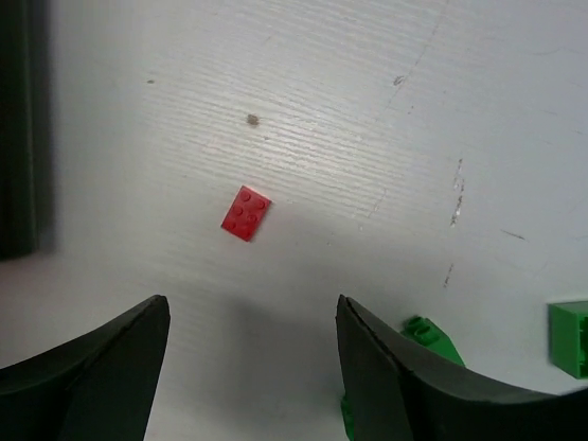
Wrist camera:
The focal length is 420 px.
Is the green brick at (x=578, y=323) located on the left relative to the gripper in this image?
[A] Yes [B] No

B

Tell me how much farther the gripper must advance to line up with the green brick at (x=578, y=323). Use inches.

0.7 inches

